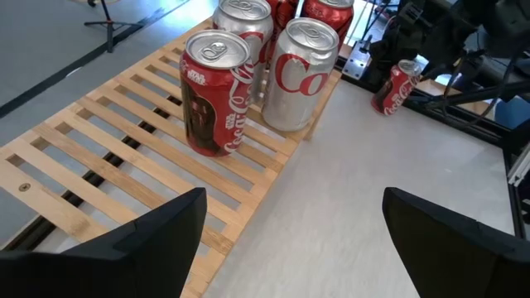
From the viewpoint of this photo, the silver can at pixel [306, 50] is 25.1 centimeters away.
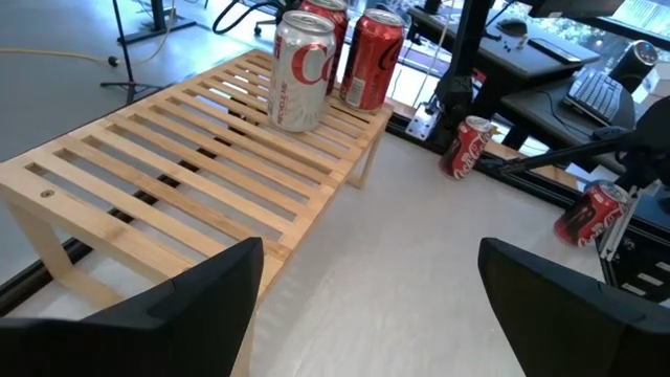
From the viewpoint of this photo, the red can at pixel [601, 205] is 58.0 centimeters away.
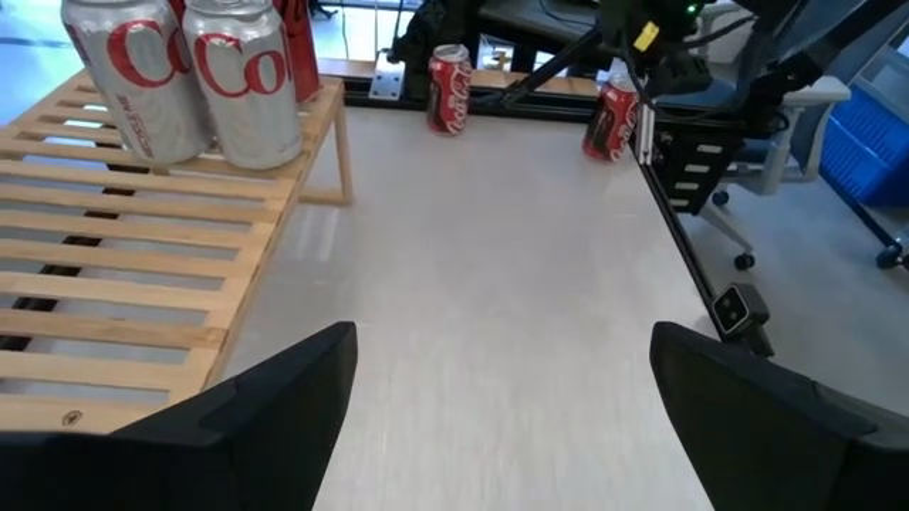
From the viewpoint of this photo, the red can at pixel [449, 63] is 65.3 centimeters away.
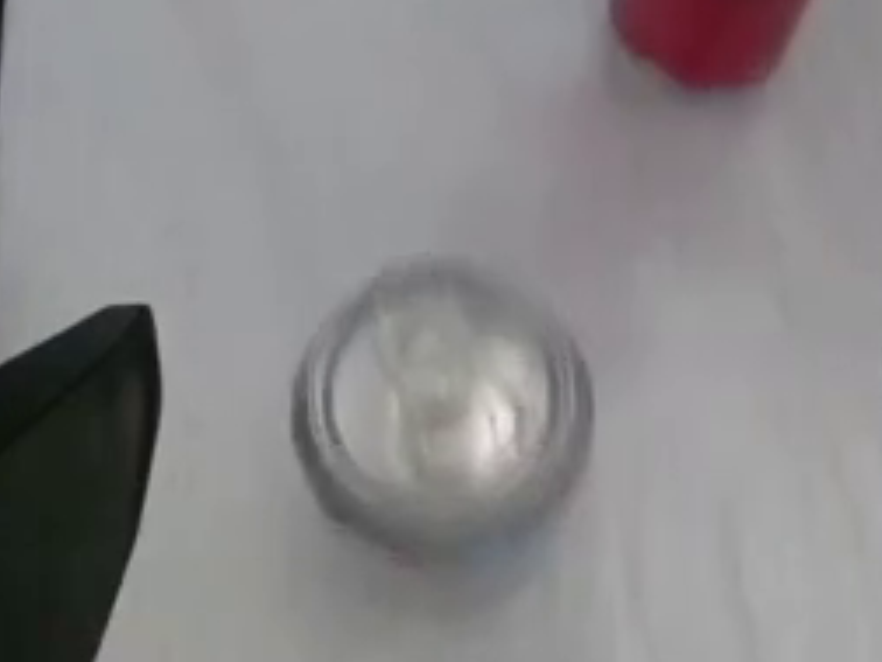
From the viewpoint of this photo, the silver can at pixel [442, 401] is 23.7 centimeters away.
